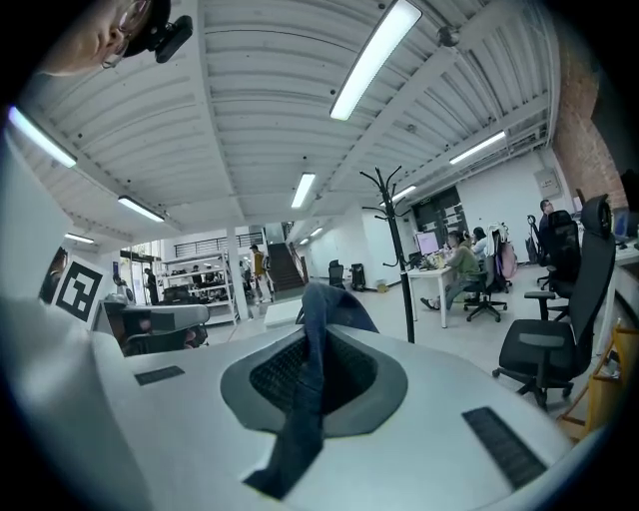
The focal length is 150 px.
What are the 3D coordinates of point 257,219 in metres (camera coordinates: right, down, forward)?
(-1.868, -0.992, 4.245)

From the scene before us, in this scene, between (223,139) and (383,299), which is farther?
(383,299)

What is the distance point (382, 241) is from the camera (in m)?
4.372

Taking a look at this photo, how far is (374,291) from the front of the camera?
166.45 inches

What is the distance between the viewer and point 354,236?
467.0 centimetres

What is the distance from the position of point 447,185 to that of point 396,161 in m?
2.252

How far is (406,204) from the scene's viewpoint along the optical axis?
4621 mm

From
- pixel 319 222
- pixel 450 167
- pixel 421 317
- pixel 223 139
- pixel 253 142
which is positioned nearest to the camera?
pixel 223 139

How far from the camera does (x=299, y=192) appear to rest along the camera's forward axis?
8.621 ft

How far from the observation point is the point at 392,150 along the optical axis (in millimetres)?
2341

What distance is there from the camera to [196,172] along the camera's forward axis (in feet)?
6.073

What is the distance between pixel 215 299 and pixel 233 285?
643 mm

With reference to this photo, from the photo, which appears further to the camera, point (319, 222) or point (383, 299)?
point (319, 222)

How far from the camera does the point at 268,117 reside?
1.376 m

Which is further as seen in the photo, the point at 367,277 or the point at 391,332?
the point at 367,277

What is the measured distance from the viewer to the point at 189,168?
5.593 ft

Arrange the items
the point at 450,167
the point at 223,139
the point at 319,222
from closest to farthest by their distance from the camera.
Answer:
the point at 223,139, the point at 450,167, the point at 319,222

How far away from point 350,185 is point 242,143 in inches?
105.58

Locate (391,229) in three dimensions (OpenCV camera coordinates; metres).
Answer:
(0.492, -0.160, 0.969)

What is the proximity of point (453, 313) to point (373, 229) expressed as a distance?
3.093m

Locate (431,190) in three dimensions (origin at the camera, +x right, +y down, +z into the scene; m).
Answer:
(3.486, -1.943, 3.881)

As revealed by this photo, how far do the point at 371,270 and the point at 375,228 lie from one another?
51.17 inches

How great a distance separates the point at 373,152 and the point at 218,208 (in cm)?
368.6
